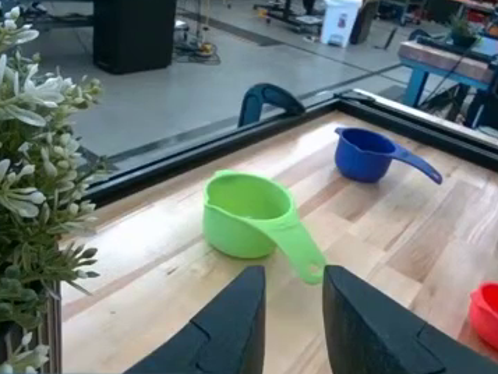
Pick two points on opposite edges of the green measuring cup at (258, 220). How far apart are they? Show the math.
Real span: about 9.9 cm
Endpoints: (205, 202), (312, 239)
Span in pixels = sqrt((312 - 205)^2 + (239 - 202)^2) = 113 px
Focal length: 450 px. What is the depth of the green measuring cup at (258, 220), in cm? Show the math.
Depth = focal length * real span / span in pixels = 450 * 9.9 / 113 = 39.4 cm
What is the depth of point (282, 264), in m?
0.40
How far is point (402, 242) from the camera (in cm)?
47.3
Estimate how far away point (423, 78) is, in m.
1.78
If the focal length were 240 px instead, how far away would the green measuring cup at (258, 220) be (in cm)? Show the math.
Depth = focal length * real span / span in pixels = 240 * 9.9 / 113 = 21.0 cm
